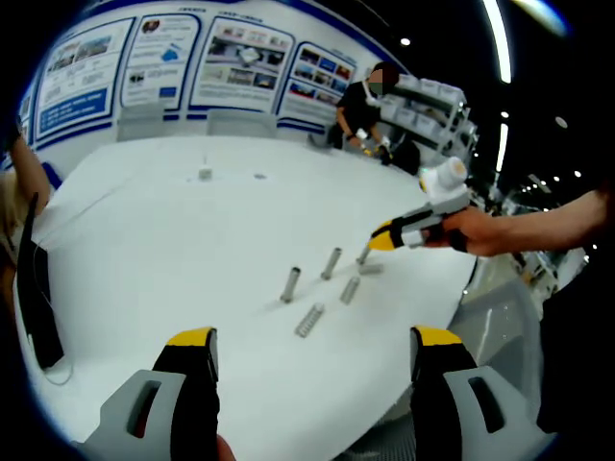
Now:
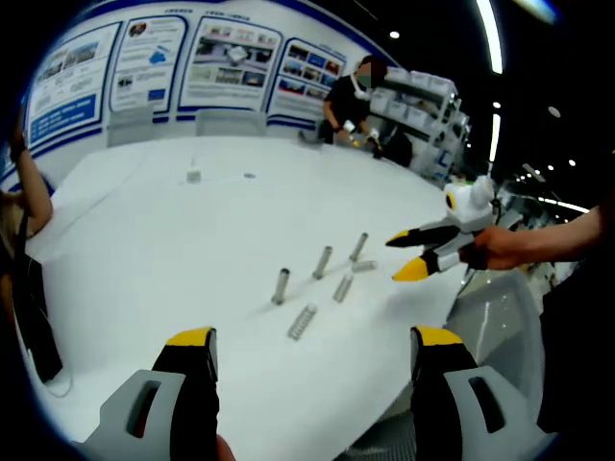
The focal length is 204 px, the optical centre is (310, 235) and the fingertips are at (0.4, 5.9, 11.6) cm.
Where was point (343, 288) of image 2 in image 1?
[350, 290]
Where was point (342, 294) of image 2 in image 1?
[349, 295]
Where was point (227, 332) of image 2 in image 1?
[231, 330]
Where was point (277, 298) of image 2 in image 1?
[285, 296]
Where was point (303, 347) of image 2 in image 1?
[309, 346]
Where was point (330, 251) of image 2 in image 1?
[339, 252]
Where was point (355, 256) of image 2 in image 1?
[362, 259]
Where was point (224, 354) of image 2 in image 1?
[230, 351]
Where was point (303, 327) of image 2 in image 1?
[310, 326]
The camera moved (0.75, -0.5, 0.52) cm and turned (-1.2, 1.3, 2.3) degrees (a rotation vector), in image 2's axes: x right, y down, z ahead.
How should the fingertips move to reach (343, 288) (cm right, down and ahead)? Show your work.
In image 1: (350, 290)
Lens distortion: small
Corrected for the turn = (350, 290) rotated by (1.2, -1.3, -2.3) degrees = (347, 284)
Parallax in x = 347 - 343 = 4 px, too small to triangulate
Depth by eye: about 29.9 cm
Right of the camera: about 4.9 cm
Down from the camera: about 8.0 cm
Offset = (right, down, depth) - fingertips = (4.9, 8.0, 29.9) - (0.4, 5.9, 11.6) = (4.5, 2.1, 18.3) cm
If I closed now, would that point be between the fingertips? no
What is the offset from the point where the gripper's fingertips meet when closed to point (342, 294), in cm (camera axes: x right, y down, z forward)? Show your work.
In image 1: (349, 295)
Lens distortion: small
Corrected for the turn = (349, 295) rotated by (1.2, -1.3, -2.3) degrees = (346, 289)
Parallax in y = 289 - 294 = -5 px, too small to triangulate
Depth by eye: about 29.1 cm
Right of the camera: about 4.7 cm
Down from the camera: about 8.7 cm
Offset = (right, down, depth) - fingertips = (4.7, 8.7, 29.1) - (0.4, 5.9, 11.6) = (4.3, 2.8, 17.5) cm
If I closed now, would that point be between the fingertips? no
